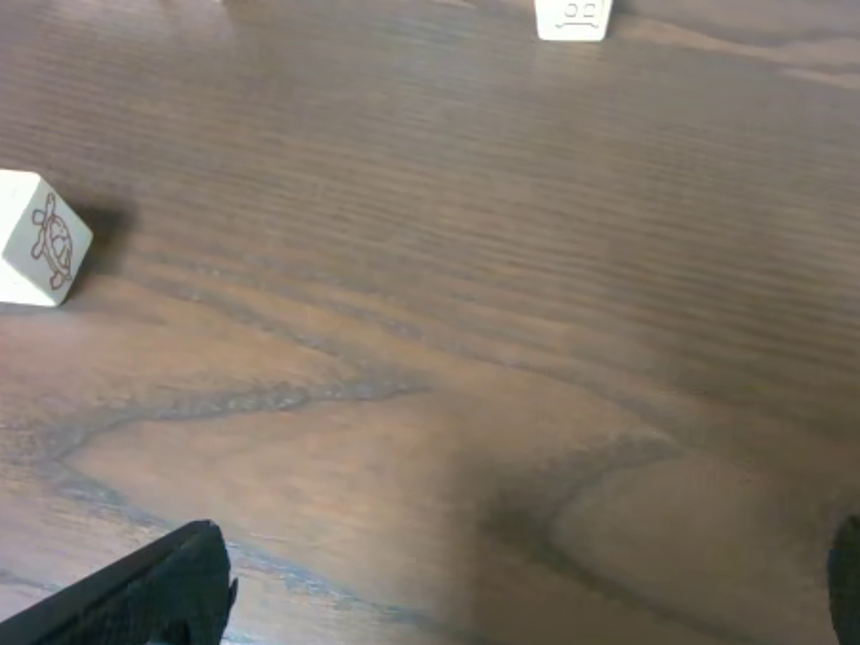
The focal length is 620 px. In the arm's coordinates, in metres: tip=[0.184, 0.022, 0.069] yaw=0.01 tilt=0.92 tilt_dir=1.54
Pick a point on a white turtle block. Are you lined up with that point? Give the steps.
White turtle block: at (0, 235)
Going straight down, the gripper lands at: (500, 610)
Gap right in the picture ≈ -0.146 m
Gap up in the picture ≈ 0.093 m
Picture right, in the arm's axes = (cos(yaw), sin(yaw)) = (cos(0.01), sin(0.01)) = (1.000, 0.010)
Picture up, in the arm's axes = (-sin(yaw), cos(yaw)) = (-0.010, 1.000)
Move = gap right × picture right + gap up × picture up = -0.146 × (1.000, 0.010) + 0.093 × (-0.010, 1.000) = (-0.147, 0.092) m
Goal = tip + move = (0.184, 0.022) + (-0.147, 0.092) = (0.037, 0.114) m
Length of the move = √((-0.147)² + 0.092²) = 0.173 m
Lined up (within 0.02 m)? 0.173 ≥ 0.02, so no
